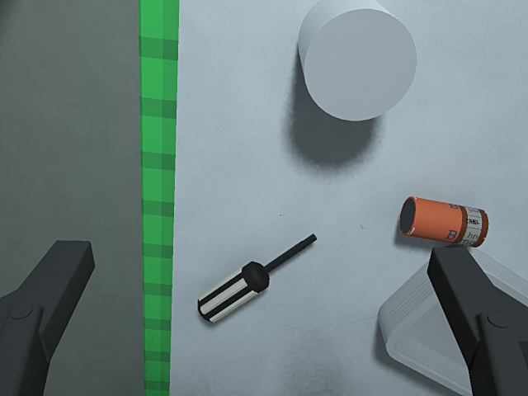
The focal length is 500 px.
the screwdriver side relative to gripper (left/right) ... Left.
the spot at <373, 188> side relative to gripper (left/right) ... Right.
the cylinder side relative to gripper (left/right) ... Right.
the battery side relative to gripper (left/right) ... Right.
the tray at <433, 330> side relative to gripper (left/right) ... Right.
the spot at <195, 266> side relative to gripper (left/right) ... Left.
the tray vertical misalignment, end effector frame ... Down 8.1 inches.
forward gap from fingertips along the approach axis to the battery ... 6.0 inches.
